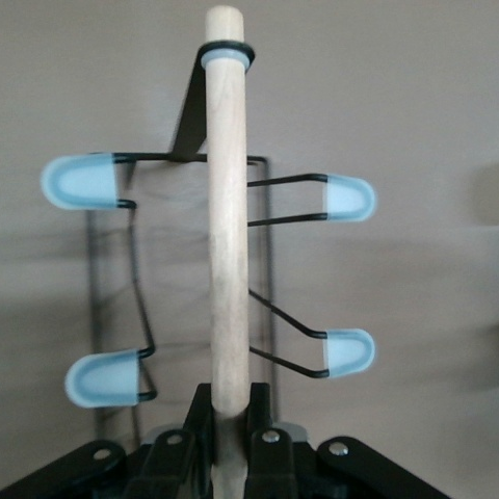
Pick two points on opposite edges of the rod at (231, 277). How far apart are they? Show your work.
Real size ≈ 1.2 cm
Edges: (211, 278), (246, 277)
Size in the image = √((246 - 211)² + (278 - 277)²) = 35 px
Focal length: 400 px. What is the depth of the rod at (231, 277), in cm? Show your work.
Depth = focal length × real size / size in the image = 400 × 1.2 / 35 = 13.7 cm
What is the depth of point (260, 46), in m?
0.330
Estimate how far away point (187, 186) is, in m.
0.313
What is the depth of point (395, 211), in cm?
37.4
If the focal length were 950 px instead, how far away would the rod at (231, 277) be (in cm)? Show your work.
Depth = focal length × real size / size in the image = 950 × 1.2 / 35 = 32.6 cm
